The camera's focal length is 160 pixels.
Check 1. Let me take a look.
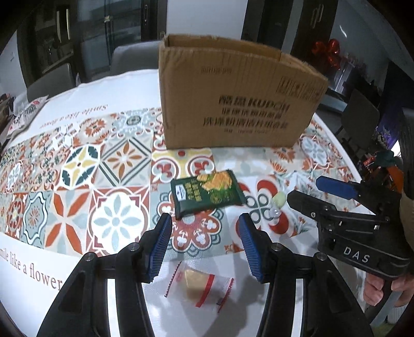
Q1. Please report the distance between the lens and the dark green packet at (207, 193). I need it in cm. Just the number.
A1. 18.9

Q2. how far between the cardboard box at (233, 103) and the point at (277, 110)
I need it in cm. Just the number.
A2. 6.7

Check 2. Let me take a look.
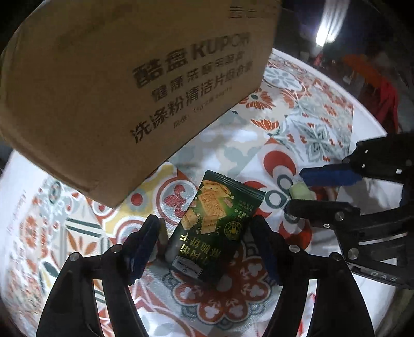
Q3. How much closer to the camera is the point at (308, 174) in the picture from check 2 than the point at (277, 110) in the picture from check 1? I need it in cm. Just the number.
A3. 7.5

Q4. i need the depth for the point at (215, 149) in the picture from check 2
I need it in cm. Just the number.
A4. 14.9

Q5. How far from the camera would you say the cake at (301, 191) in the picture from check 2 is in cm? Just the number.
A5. 11.6

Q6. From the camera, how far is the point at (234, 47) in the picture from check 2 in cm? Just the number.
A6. 9.2

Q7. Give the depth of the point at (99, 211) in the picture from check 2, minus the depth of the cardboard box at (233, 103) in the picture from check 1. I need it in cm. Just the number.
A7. -5.1

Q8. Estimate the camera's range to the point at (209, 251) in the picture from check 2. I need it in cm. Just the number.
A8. 10.3

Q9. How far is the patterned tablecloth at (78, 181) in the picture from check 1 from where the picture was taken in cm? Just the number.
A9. 19.0

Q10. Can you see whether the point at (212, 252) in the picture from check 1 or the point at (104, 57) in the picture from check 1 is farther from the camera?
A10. point at (104, 57) in the picture from check 1

